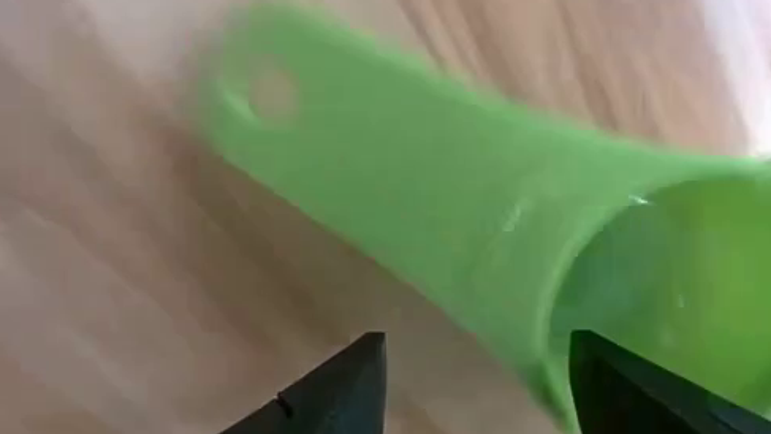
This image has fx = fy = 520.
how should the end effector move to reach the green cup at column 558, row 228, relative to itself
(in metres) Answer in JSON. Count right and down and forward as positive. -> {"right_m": 0.012, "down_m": -0.028, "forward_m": -0.004}
